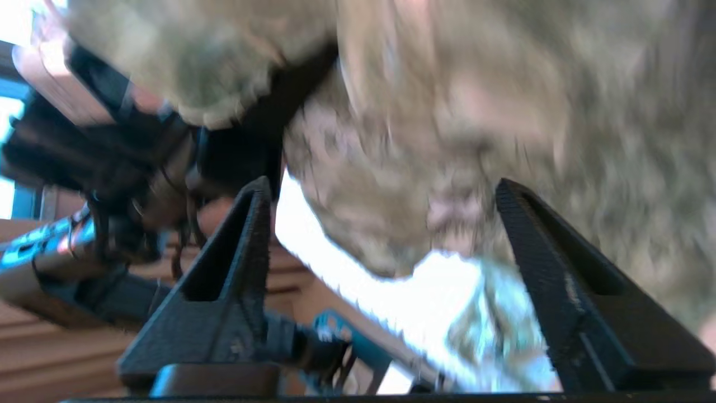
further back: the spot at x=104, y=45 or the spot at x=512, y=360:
the spot at x=512, y=360
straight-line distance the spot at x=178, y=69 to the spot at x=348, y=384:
65.0 centimetres
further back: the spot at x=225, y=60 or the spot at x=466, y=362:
the spot at x=466, y=362
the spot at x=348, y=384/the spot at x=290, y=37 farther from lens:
the spot at x=348, y=384
